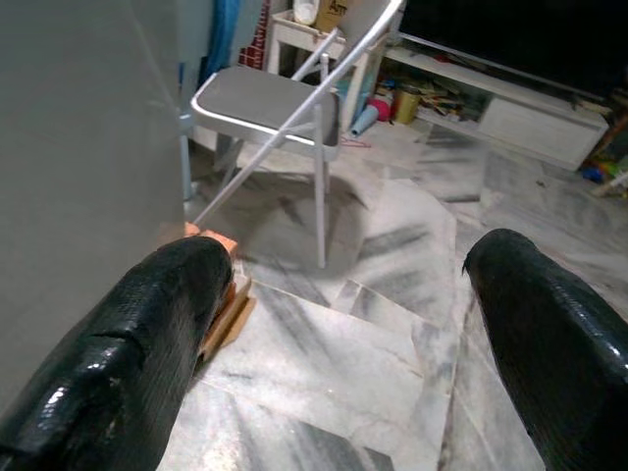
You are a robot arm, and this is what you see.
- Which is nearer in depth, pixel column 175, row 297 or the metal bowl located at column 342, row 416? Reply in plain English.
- No metal bowl in view, so I can't say.
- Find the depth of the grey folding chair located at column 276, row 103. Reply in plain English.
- The distance from the camera to the grey folding chair located at column 276, row 103 comes out to 1032 mm.
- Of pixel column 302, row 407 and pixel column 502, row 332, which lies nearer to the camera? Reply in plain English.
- Comparing pixel column 302, row 407 and pixel column 502, row 332, the smaller distance from the camera belongs to pixel column 502, row 332.
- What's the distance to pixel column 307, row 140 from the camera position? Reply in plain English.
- Pixel column 307, row 140 has a depth from the camera of 925 mm.
